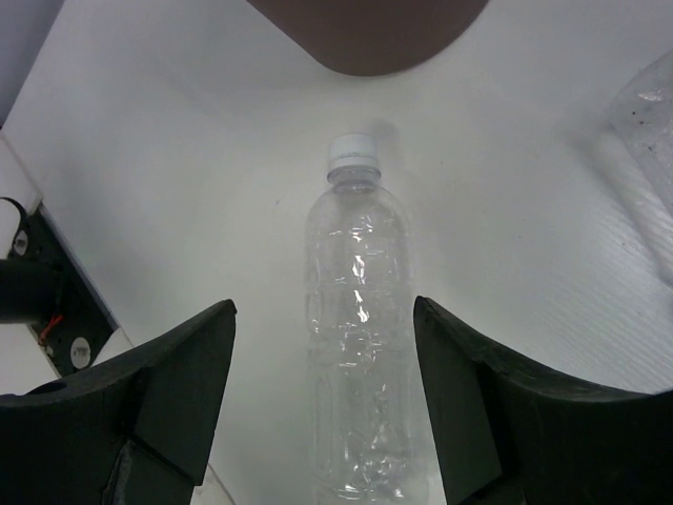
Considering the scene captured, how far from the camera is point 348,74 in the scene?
0.30 metres

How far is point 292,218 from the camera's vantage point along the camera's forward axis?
1.007ft

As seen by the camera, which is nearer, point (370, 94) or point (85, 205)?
point (370, 94)

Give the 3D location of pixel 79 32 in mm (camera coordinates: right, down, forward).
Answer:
(-302, -260, 479)

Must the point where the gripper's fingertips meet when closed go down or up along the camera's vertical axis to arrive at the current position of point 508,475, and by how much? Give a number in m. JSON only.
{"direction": "down", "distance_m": 0.018}

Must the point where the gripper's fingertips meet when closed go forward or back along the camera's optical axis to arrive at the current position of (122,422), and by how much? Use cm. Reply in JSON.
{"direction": "back", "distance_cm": 7.6}

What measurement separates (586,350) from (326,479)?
0.18 metres

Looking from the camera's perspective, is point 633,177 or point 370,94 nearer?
point 633,177

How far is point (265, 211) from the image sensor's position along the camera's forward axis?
12.56 inches

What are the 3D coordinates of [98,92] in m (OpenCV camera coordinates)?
(-0.260, -0.177, 0.444)

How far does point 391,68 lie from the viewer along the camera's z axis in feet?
0.90

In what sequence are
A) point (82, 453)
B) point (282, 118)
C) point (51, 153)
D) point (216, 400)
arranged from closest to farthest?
point (82, 453), point (216, 400), point (282, 118), point (51, 153)

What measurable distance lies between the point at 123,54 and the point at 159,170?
153mm

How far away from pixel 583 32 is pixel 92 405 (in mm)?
283

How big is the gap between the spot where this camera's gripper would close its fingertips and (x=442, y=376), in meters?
0.05

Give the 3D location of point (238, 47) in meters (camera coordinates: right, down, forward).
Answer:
(-0.086, -0.178, 0.353)

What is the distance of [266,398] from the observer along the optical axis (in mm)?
300

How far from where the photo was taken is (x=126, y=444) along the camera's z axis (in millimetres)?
74

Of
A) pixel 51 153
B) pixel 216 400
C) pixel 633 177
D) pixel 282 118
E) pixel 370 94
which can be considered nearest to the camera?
pixel 216 400

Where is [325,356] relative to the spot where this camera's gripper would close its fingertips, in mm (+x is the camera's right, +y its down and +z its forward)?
(-4, 49, 131)

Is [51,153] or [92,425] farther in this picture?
[51,153]

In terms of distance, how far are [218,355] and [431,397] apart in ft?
0.22

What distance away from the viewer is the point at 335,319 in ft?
0.92

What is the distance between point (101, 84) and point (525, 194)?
0.44 metres

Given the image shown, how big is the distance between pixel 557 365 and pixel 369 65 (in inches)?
8.43

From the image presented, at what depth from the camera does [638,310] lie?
0.670 ft

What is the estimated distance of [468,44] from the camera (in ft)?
0.85
